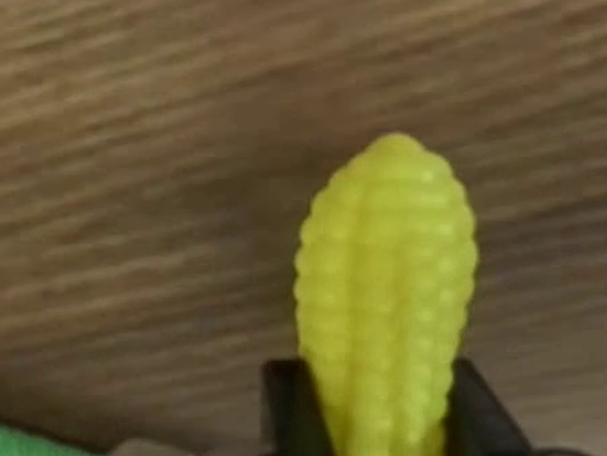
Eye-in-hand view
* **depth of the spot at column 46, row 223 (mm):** 203
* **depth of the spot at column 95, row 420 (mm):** 217
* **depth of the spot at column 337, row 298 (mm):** 158
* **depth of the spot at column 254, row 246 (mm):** 206
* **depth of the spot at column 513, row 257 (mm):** 209
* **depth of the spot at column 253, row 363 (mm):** 214
